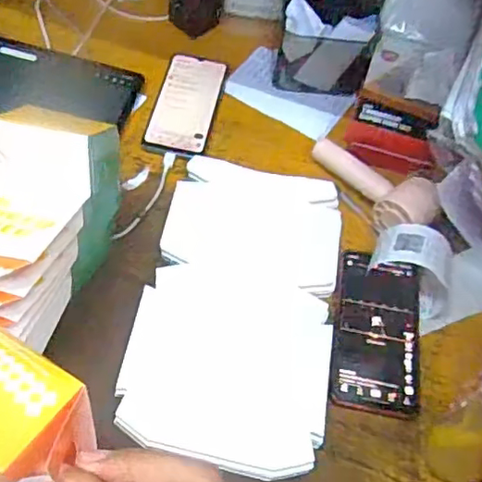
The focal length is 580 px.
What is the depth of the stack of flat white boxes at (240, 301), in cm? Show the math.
Edges: (226, 162), (226, 472)
True size ~ 30.4 cm
Size in pixels = 472 - 162 = 310 px
Distance from the camera = focal length * true size / size in pixels = 580 * 30.4 / 310 = 56.9 cm
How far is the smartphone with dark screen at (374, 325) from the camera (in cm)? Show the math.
Edges: (367, 253), (360, 410)
True size ~ 15.0 cm
Size in pixels = sqrt((367 - 360)**2 + (410 - 253)**2) = 157 px
Distance from the camera = focal length * true size / size in pixels = 580 * 15.0 / 157 = 55.4 cm
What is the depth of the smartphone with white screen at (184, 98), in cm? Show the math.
Edges: (198, 58), (171, 152)
True size ~ 11.8 cm
Size in pixels = sqrt((198 - 171)**2 + (152 - 58)**2) = 98 px
Distance from the camera = focal length * true size / size in pixels = 580 * 11.8 / 98 = 69.8 cm
